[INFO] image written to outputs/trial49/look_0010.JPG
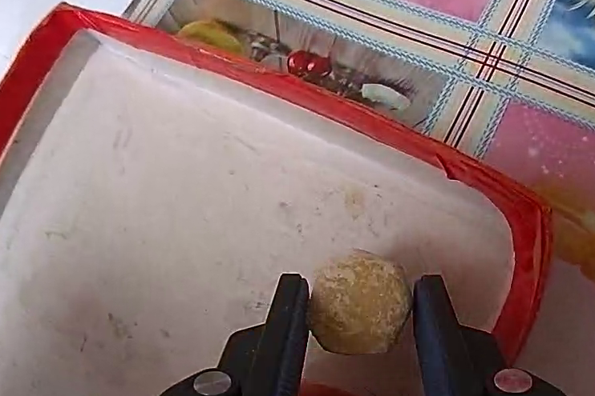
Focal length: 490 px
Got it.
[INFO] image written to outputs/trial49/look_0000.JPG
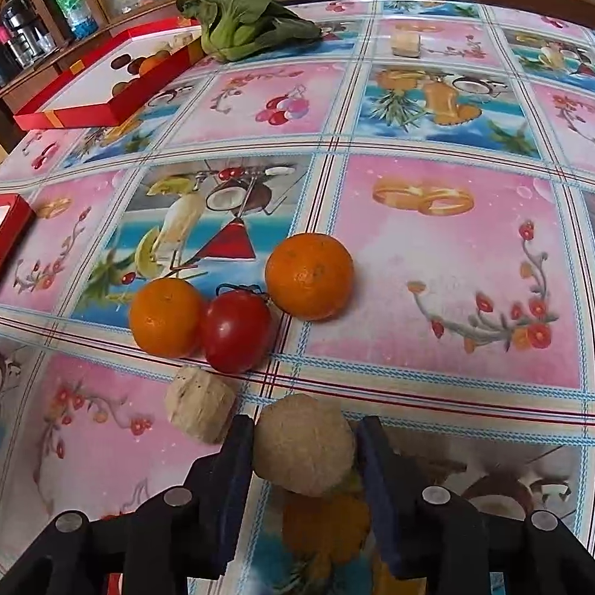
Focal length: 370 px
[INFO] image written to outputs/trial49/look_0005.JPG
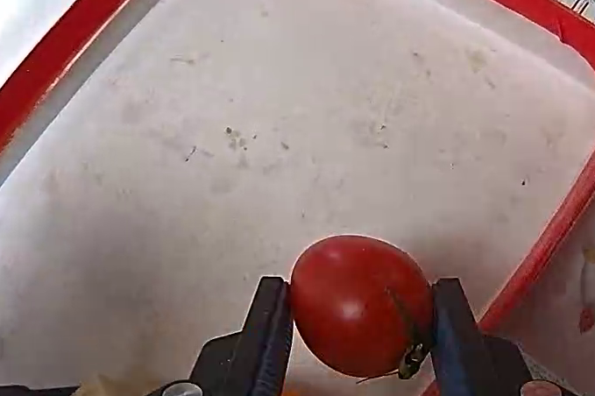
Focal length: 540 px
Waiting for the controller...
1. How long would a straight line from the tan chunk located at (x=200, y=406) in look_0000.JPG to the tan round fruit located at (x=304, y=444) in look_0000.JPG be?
Approximately 1.6 inches.
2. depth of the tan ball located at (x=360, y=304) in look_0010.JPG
Approximately 4.3 inches.
